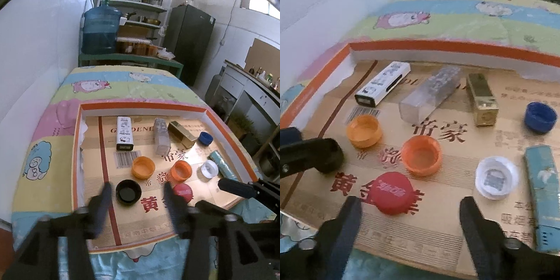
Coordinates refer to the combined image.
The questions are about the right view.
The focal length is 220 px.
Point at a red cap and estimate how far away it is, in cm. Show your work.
Location: (390, 193)
Endpoints: (373, 180), (412, 207)
Size in the image = √((412 - 373)² + (207 - 180)²) = 47 px
True size ≈ 3.3 cm
Depth = focal length · true size / size in the image = 220 · 3.3 / 47 = 15.4 cm
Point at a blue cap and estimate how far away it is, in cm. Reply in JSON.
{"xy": [540, 117], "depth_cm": 17.0}
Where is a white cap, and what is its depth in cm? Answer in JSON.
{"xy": [497, 178], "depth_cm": 14.5}
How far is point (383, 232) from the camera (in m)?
0.144
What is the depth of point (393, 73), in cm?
23.6
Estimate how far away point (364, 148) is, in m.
0.189
